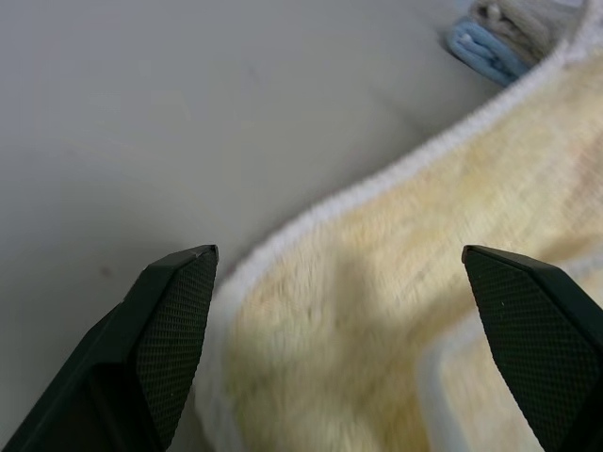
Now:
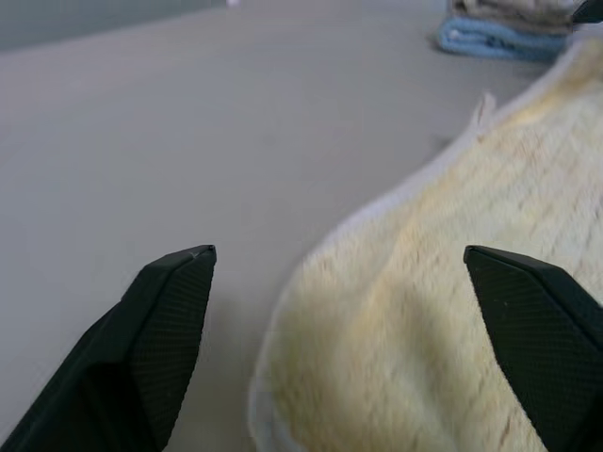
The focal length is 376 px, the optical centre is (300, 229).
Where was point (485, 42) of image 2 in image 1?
[489, 59]
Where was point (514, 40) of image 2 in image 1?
[514, 68]
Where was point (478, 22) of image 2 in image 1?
[491, 36]
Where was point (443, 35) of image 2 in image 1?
[455, 34]
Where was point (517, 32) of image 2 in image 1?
[519, 62]
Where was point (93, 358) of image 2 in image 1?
on the gripper
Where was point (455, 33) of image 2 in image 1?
[467, 38]
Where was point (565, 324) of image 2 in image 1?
on the gripper
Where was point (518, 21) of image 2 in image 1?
[526, 52]
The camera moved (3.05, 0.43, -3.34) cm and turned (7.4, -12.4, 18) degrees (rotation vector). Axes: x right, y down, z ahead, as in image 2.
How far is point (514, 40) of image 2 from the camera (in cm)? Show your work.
In image 1: (514, 68)
Lens distortion: small
Without the rotation = (514, 68) rotated by (-7.4, 12.4, -18) degrees = (557, 29)
Shift in x = 557 - 514 = 43 px
Pixels from centre = 557 - 300 = 257 px
Depth = (focal length × move right - pixels from centre × move ahead) / shift = (376 × 3.05 - 257 × (-3.34)) / 43 = (1146.8 - (-858.38)) / 43 = 2005.18 / 43 = 46.6 cm
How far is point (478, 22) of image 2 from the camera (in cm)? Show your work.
In image 1: (491, 36)
Lens distortion: small
Without the rotation = (491, 36) rotated by (-7.4, 12.4, -18) degrees = (518, 10)
Shift in x = 518 - 478 = 40 px
Pixels from centre = 518 - 300 = 218 px
Depth = (focal length × move right - pixels from centre × move ahead) / shift = (376 × 3.05 - 218 × (-3.34)) / 40 = (1146.8 - (-728.12)) / 40 = 1874.92 / 40 = 46.9 cm
